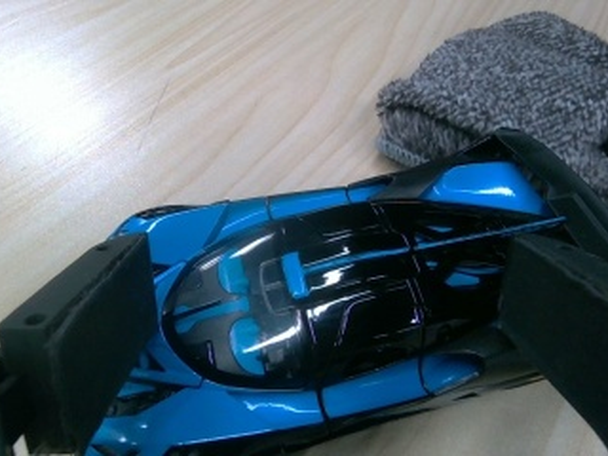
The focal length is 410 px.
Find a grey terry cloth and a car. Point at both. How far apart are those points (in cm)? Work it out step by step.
Grey terry cloth: at (525, 75), depth ~ 14.0 cm
Car: at (327, 331), depth ~ 9.0 cm
Offset in the image plane ~ 10.5 cm
Depth offset = 14.0 - 9.0 = 5.0 cm
Distance = sqrt(offset in the image plane**2 + depth offset**2) = sqrt(10.5**2 + 5.0**2) = 11.6 cm
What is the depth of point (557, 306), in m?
0.07
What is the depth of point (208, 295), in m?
0.10
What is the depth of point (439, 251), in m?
0.10
